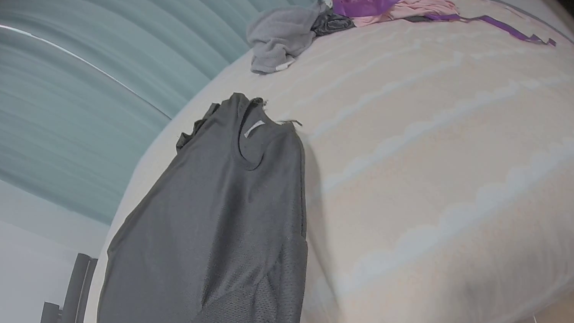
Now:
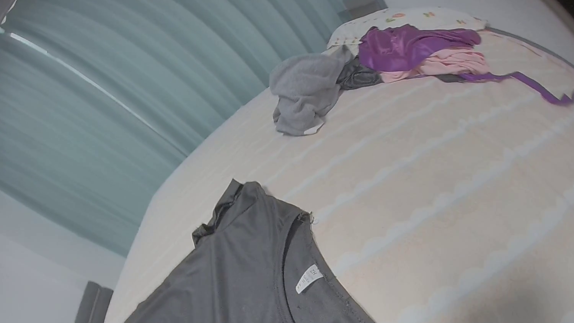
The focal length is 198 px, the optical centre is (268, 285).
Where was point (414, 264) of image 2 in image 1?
[359, 129]
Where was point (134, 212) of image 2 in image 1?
[120, 180]
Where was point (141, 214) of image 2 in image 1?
[128, 181]
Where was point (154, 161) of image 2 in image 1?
[140, 126]
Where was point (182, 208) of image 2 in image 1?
[164, 156]
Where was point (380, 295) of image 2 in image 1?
[326, 157]
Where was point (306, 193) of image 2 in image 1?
[270, 108]
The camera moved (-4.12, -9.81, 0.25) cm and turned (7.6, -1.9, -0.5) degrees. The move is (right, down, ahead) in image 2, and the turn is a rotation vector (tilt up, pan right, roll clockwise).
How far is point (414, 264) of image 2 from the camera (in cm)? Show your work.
Same point in image 1: (359, 129)
Lens distortion: too large to triangulate
Depth ≈ 14.8 cm
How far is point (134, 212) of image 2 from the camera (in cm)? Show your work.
Same point in image 1: (120, 180)
Lens distortion: too large to triangulate
Depth ≈ 175.2 cm
